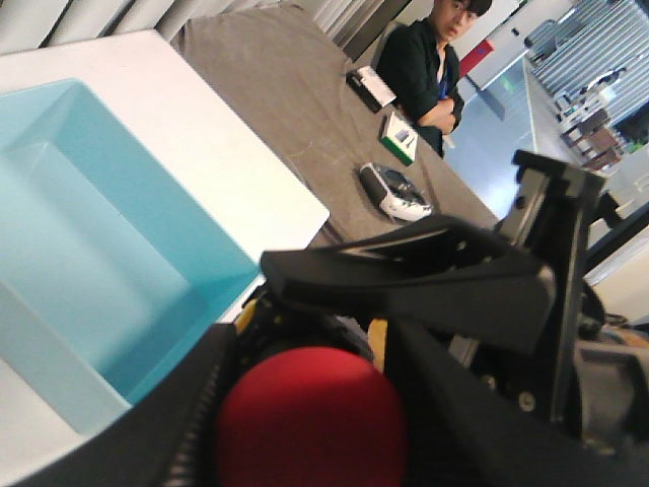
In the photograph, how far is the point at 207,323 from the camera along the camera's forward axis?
567 millimetres

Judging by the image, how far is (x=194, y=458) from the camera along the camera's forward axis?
7.7 cm

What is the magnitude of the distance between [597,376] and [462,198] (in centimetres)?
128.9

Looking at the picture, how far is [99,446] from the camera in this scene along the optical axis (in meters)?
0.068

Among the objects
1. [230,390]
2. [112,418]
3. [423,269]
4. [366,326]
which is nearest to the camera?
[230,390]

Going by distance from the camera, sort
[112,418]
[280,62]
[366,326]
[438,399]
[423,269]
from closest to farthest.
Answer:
1. [438,399]
2. [366,326]
3. [423,269]
4. [112,418]
5. [280,62]

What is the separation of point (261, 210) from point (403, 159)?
21.94 inches

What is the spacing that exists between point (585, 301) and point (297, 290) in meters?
0.116

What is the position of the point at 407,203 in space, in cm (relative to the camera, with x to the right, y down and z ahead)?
(17.3, -3.7, 104.2)

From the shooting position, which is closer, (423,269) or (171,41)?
(423,269)

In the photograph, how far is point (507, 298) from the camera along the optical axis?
137 millimetres

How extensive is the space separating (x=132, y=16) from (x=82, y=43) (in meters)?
0.098

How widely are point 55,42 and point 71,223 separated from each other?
0.306 meters

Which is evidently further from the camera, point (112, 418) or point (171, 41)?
point (171, 41)

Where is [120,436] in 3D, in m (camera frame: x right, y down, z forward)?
(-0.029, 0.030, 0.070)

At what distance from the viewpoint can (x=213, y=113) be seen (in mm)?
879

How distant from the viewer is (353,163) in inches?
43.35

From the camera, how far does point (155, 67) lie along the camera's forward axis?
843mm

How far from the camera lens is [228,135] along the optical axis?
2.862ft

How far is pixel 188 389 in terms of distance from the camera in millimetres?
84

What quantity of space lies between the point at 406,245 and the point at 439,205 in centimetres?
114.9

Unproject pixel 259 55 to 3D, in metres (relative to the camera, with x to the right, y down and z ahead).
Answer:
(-0.142, -0.360, 1.084)

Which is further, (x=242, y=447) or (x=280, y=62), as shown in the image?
(x=280, y=62)
